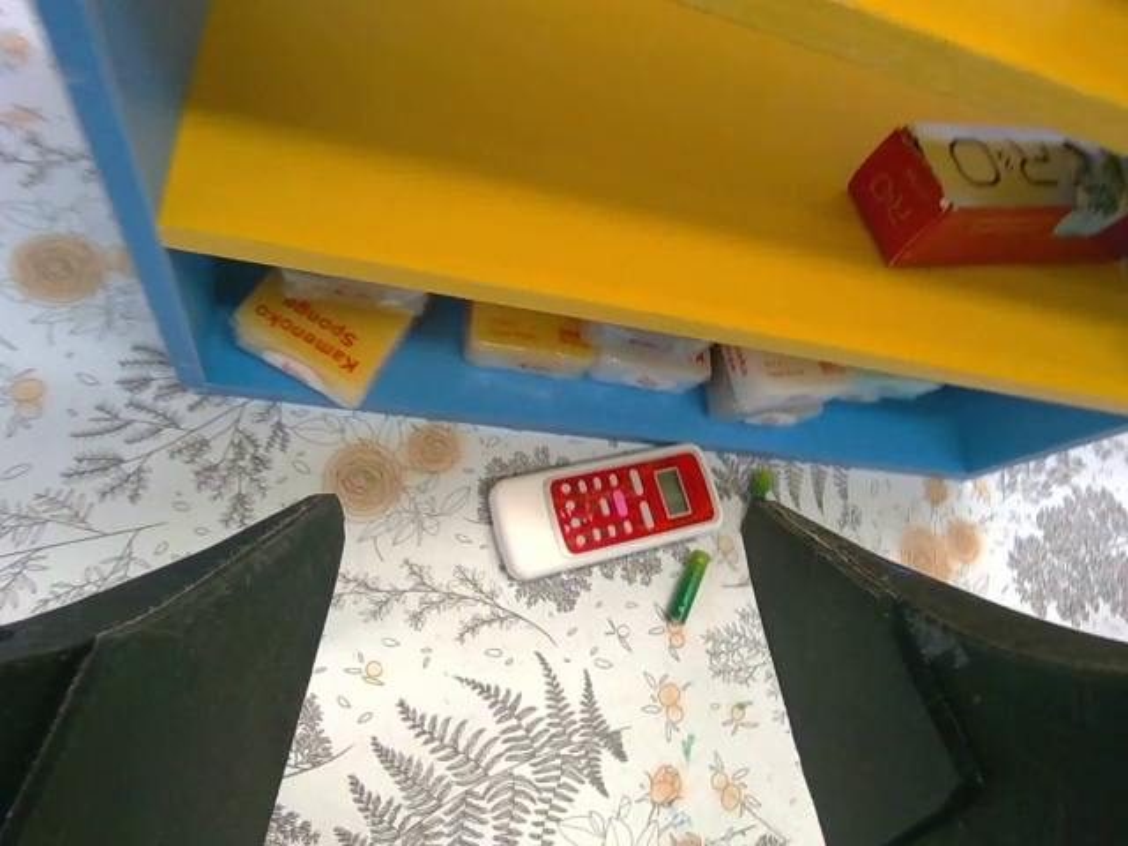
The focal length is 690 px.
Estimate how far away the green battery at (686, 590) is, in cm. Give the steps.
Actual span ≈ 4.3 cm
Opposite edges: (674, 621), (702, 550)
Apparent span = √((702 − 674)² + (621 − 550)²) = 76 px
Distance from the camera = focal length × actual span ÷ apparent span = 690 × 4.3 ÷ 76 = 39.0 cm
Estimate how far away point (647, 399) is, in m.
0.41
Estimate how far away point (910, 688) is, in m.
0.08
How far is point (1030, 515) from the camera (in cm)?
50.5
